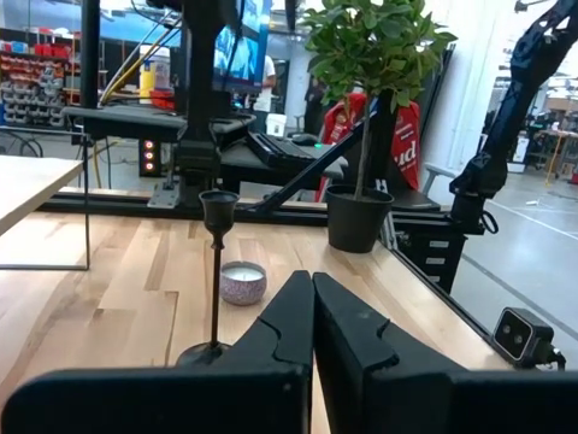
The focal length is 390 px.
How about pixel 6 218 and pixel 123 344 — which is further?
pixel 123 344

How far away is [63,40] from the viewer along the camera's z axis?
11.153 feet

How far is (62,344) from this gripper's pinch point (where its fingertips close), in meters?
0.432

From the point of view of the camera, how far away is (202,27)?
64.5cm

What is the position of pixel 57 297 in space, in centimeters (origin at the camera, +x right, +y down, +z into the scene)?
(-31.5, 10.9, 51.7)

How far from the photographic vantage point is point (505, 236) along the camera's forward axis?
3505mm

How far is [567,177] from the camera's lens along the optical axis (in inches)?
187.92

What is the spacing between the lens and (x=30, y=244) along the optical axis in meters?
0.665

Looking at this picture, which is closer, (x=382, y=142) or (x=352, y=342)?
(x=352, y=342)

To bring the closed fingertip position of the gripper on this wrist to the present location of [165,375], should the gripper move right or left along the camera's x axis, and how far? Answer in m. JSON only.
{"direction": "left", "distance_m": 0.019}

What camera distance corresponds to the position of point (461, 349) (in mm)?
544

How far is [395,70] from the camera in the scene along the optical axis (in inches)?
27.47

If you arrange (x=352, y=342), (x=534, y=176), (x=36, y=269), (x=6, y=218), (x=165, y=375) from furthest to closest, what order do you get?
1. (x=534, y=176)
2. (x=36, y=269)
3. (x=6, y=218)
4. (x=352, y=342)
5. (x=165, y=375)

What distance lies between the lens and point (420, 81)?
72.2cm

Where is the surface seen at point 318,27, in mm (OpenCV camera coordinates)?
(51, -334, 690)

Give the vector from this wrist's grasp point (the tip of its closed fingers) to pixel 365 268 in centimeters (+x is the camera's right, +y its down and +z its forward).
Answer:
(14.5, 8.2, 67.5)

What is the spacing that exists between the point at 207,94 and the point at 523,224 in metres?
3.980

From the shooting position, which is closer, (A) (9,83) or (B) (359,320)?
(B) (359,320)

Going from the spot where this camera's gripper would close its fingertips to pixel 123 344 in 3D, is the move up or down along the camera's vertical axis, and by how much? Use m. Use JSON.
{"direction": "down", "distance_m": 0.127}

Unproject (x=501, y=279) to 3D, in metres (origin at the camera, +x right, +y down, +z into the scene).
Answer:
(1.451, 0.425, 2.685)

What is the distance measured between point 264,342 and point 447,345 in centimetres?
55.7

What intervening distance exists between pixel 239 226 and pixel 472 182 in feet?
2.030

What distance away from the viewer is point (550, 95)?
176.63 inches

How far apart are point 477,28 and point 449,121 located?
2.527 ft

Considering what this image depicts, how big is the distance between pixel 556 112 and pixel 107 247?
5.246 meters

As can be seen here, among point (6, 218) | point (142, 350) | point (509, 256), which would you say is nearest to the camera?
point (6, 218)

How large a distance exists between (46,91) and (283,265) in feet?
11.970
